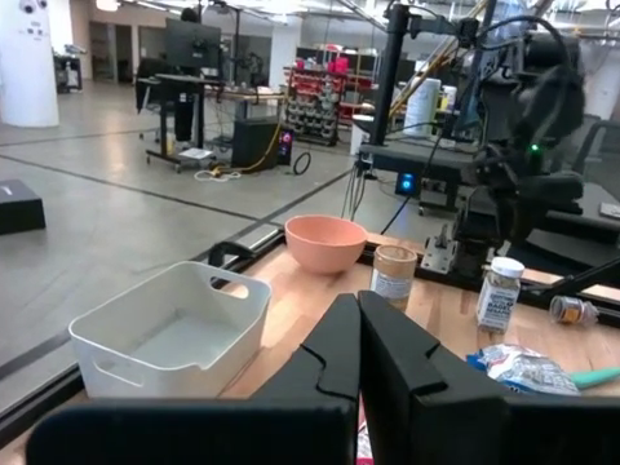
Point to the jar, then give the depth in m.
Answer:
[497,291], 0.600 m

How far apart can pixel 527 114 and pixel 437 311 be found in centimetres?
32.3

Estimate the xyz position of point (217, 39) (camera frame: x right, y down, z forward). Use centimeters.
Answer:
(-91.2, -190.9, 414.9)

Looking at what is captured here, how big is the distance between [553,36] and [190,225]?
298.4cm

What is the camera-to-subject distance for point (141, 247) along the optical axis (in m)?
2.790

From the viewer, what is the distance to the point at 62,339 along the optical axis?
1858mm

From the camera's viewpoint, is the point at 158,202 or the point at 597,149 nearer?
the point at 597,149

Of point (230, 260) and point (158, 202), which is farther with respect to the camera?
point (158, 202)

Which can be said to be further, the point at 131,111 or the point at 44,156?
the point at 131,111

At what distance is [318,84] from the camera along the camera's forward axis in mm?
5288

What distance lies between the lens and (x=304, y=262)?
2.397ft

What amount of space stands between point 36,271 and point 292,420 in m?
2.827

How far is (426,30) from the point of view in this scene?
3.860ft

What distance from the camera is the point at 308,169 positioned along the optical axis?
16.809ft

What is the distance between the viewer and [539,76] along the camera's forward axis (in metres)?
0.505

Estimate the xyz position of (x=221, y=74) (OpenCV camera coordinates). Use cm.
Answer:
(-92.4, -165.5, 439.3)

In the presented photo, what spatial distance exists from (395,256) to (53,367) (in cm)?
166.6

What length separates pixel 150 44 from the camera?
5.621 meters
